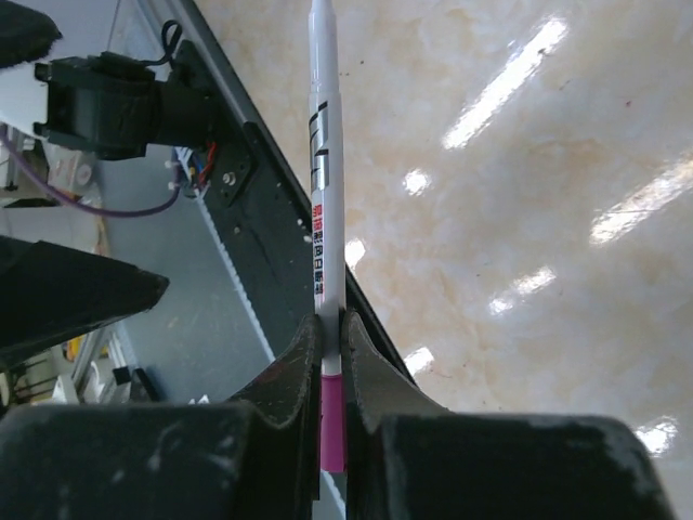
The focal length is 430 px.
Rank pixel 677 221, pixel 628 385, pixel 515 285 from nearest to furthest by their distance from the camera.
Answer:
pixel 677 221
pixel 628 385
pixel 515 285

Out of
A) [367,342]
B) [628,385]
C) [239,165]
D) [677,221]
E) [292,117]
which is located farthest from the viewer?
[239,165]

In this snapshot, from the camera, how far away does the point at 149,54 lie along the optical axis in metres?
0.554

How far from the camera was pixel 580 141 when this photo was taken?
8.63 inches

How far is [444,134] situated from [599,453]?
0.859 ft

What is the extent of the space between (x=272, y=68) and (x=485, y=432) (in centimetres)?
41.0

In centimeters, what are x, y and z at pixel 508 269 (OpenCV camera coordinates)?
(9.7, 0.3, 25.4)

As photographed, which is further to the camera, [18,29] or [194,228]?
[194,228]

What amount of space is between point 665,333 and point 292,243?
0.279 meters

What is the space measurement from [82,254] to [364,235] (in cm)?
20.6

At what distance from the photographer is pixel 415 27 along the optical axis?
0.920 feet

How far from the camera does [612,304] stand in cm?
21.7

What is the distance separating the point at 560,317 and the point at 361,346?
0.550ft

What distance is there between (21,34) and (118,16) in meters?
0.677

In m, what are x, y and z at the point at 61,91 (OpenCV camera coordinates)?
(-0.230, -0.139, 0.338)

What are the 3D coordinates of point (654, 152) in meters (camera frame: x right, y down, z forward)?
(0.146, -0.053, 0.198)

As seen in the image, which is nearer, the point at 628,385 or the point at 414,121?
the point at 628,385

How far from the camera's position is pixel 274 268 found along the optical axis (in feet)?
1.335

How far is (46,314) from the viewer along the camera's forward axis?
141 mm

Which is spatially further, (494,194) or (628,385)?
(494,194)

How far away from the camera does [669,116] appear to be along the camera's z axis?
19.3cm

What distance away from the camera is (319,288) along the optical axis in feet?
0.454

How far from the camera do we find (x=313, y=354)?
10.7 centimetres
